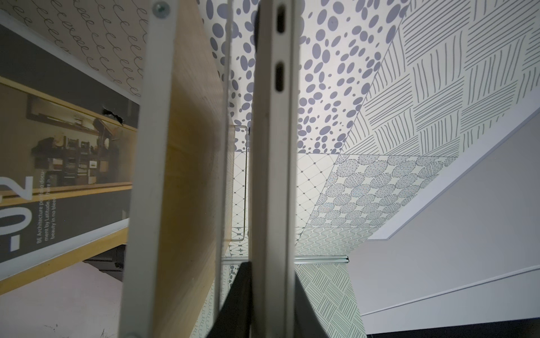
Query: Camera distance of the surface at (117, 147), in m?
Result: It's about 0.233 m away.
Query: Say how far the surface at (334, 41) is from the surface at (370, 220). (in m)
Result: Best guess: 0.696 m.
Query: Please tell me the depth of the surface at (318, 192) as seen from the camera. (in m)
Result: 0.619 m, roughly.
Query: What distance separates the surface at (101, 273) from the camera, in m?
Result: 0.472 m.
